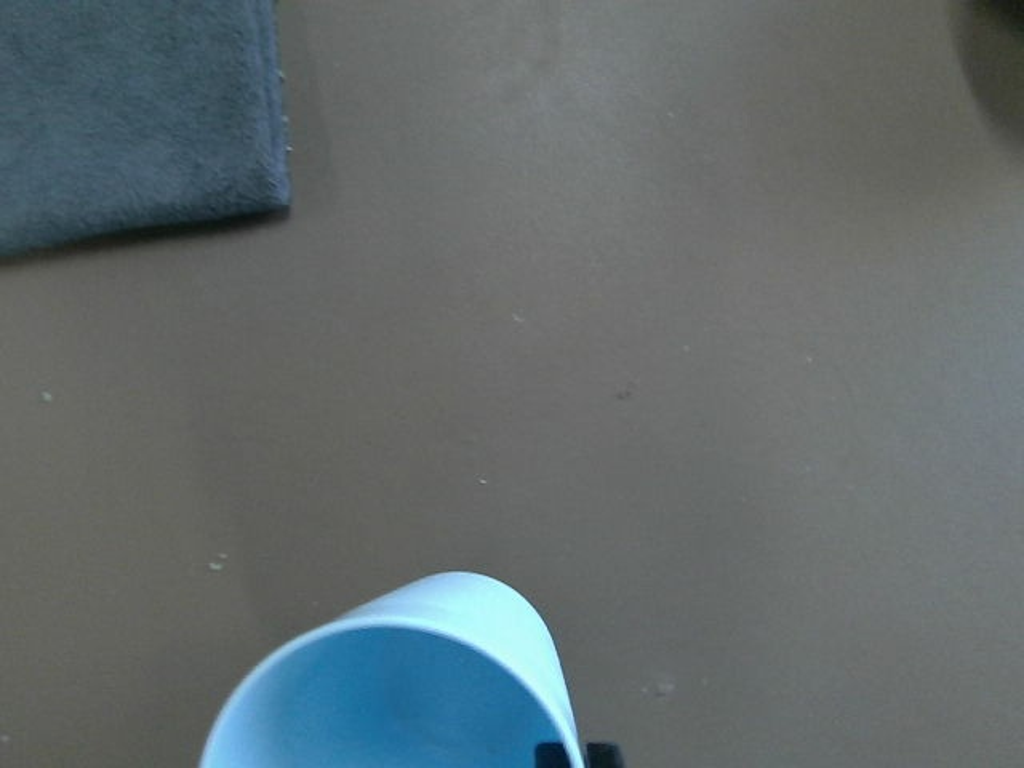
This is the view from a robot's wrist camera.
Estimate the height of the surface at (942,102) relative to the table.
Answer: The surface at (942,102) is 0.0 centimeters above the table.
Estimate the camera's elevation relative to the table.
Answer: The camera is 24.8 centimeters above the table.
